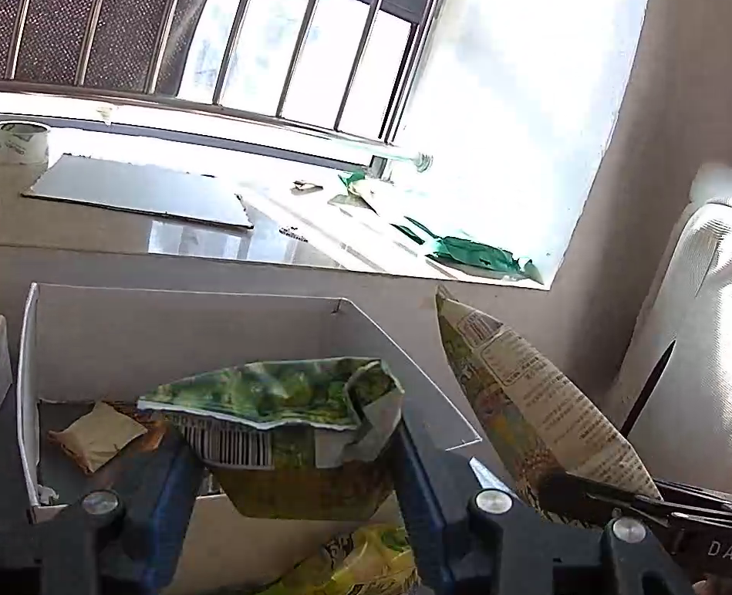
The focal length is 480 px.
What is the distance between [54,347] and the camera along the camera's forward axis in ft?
1.042

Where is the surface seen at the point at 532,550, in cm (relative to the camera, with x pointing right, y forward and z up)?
(2.9, 6.8, -4.2)

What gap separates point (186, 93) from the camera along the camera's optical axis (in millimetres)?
755

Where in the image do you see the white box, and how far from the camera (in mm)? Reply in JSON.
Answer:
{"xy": [183, 321], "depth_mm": 372}

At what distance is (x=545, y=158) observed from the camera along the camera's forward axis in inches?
30.74

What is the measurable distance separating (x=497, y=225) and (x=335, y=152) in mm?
430

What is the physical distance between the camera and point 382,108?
1015mm

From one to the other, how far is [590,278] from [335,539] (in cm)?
73.6

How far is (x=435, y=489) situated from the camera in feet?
0.282

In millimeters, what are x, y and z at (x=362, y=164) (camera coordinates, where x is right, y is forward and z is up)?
(-5, 1150, 328)

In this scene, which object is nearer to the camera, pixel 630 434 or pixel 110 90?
pixel 110 90

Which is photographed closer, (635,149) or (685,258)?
(685,258)

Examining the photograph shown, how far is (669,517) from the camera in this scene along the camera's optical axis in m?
0.153

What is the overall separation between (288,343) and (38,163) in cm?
43.7

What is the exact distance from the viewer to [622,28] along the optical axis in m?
0.623

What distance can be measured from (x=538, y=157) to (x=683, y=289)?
1.135 feet

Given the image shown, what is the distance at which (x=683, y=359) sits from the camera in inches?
25.90

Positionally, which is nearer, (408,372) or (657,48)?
(408,372)
